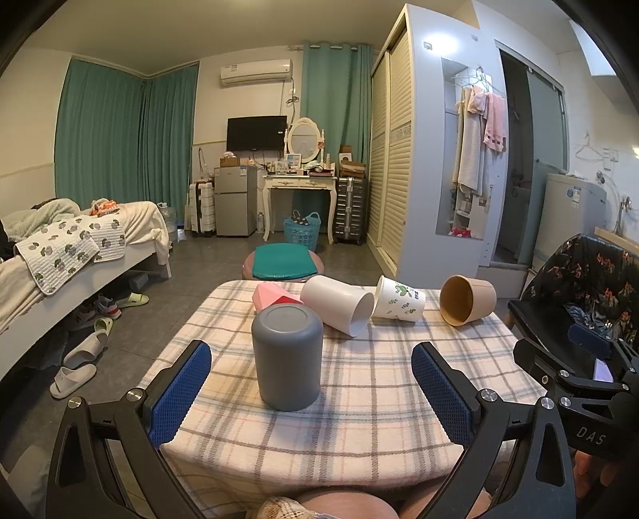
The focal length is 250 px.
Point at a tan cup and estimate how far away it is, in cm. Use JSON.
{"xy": [467, 300], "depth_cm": 42.8}
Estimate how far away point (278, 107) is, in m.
2.451
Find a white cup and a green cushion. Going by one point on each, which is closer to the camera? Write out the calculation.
White cup: pixel (344, 307), depth ≈ 34.0 cm
Green cushion: pixel (276, 260), depth ≈ 77.5 cm
Comparison: 34.0 < 77.5
Answer: white cup
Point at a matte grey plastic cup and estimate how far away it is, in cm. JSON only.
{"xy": [287, 332], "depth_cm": 21.0}
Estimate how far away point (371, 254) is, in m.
2.370
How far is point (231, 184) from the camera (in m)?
2.504
